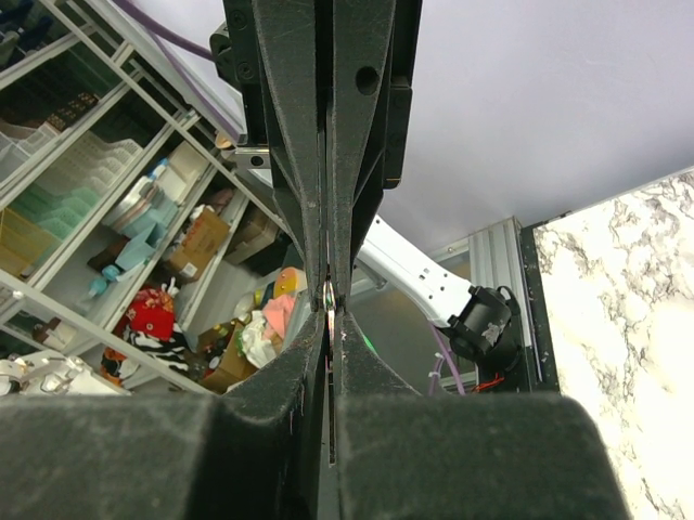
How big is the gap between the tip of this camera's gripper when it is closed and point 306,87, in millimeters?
79

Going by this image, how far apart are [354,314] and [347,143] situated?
2.672 ft

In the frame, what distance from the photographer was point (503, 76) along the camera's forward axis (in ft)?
2.019

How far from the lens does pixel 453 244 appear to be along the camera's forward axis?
0.865 meters

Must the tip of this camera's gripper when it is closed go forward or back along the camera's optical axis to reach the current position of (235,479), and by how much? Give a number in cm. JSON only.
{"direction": "back", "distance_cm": 10.9}

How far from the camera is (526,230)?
30.27 inches

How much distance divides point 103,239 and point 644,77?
8.012 feet

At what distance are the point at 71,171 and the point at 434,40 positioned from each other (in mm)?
2152

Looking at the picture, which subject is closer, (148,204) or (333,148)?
(333,148)

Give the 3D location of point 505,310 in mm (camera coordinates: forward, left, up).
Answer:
(551, -202, -62)

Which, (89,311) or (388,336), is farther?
(89,311)

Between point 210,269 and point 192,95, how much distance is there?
1.761m

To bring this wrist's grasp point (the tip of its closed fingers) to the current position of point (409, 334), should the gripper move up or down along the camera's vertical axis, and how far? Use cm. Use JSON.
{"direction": "down", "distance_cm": 11.4}

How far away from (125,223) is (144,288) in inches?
14.88

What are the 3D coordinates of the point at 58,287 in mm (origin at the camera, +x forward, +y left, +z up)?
(2069, 1435, -124)

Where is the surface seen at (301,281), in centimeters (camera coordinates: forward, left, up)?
(232.6, 26.1, -10.2)

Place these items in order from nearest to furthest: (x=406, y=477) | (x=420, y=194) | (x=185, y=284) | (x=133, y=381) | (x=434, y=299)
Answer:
(x=406, y=477), (x=434, y=299), (x=420, y=194), (x=133, y=381), (x=185, y=284)

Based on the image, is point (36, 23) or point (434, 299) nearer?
point (434, 299)

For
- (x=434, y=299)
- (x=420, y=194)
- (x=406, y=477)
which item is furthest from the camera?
(x=420, y=194)

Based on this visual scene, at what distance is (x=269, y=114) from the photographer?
0.173 m

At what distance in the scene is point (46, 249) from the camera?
5.878 feet

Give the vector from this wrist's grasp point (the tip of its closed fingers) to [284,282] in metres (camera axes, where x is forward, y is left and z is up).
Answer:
(2.284, 0.366, -0.093)

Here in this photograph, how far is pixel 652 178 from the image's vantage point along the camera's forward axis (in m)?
0.685

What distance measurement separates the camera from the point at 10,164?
1.827 meters

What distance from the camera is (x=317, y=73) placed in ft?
0.475

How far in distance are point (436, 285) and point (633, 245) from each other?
313 millimetres

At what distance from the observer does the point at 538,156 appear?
699 mm
